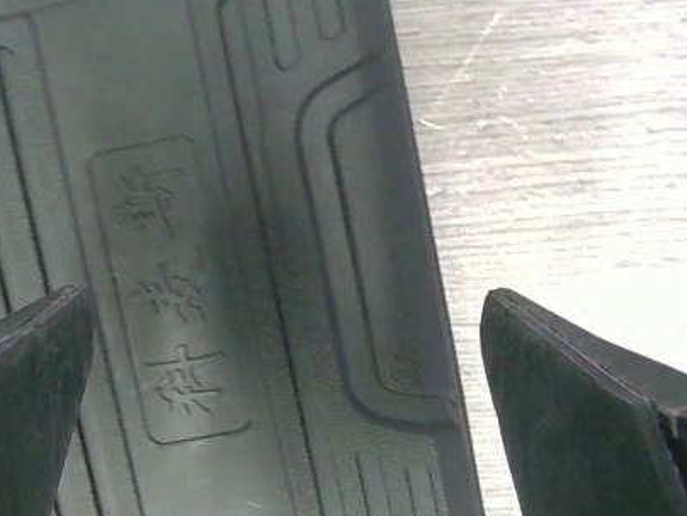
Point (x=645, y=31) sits 0.226 metres from the camera.
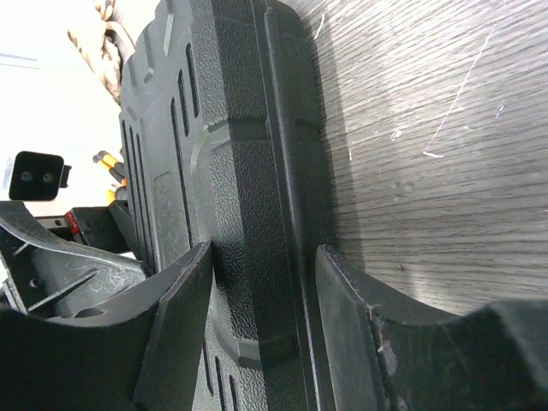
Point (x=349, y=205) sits 0.167 metres from the camera.
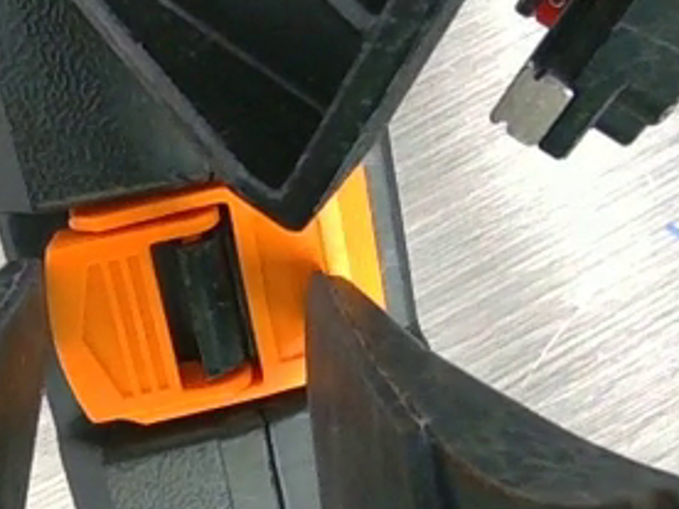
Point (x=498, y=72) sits 0.310 metres from the camera.
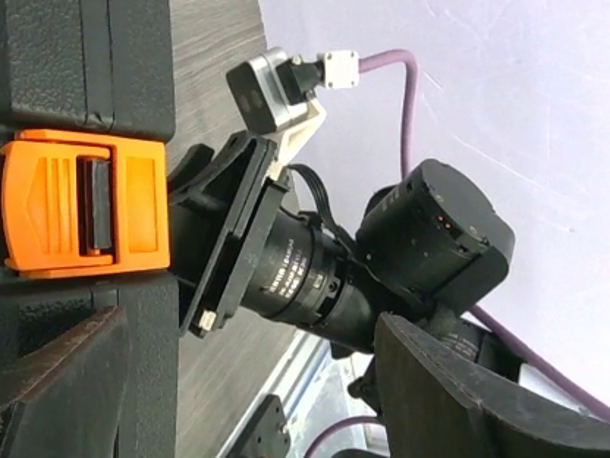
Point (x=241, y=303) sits 0.301 metres from the camera.
